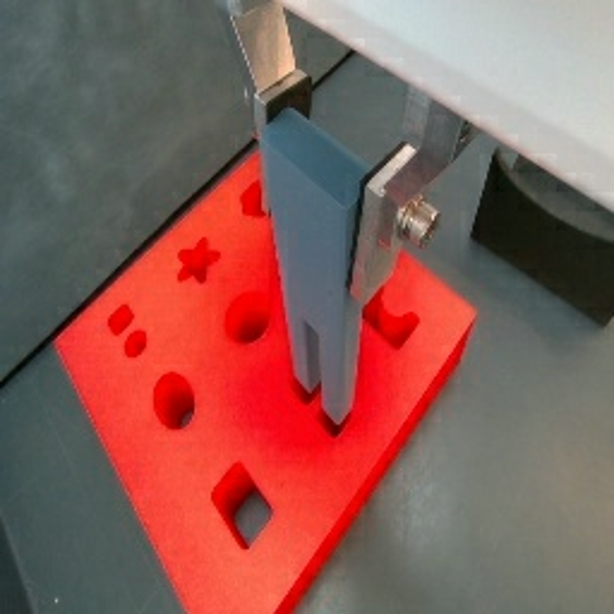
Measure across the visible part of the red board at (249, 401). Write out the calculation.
Actual size ≈ 23.8 cm
Opposite edges: (98, 300), (372, 483)
Size in the image = √((372 - 98)² + (483 - 300)²) = 329 px
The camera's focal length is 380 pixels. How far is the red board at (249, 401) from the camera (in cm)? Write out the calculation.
Distance = focal length · actual size / size in the image = 380 · 23.8 / 329 = 27.5 cm
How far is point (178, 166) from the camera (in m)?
0.401
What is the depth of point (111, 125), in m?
0.370
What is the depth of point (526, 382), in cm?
28.5
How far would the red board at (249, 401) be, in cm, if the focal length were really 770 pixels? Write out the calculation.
Distance = focal length · actual size / size in the image = 770 · 23.8 / 329 = 55.7 cm
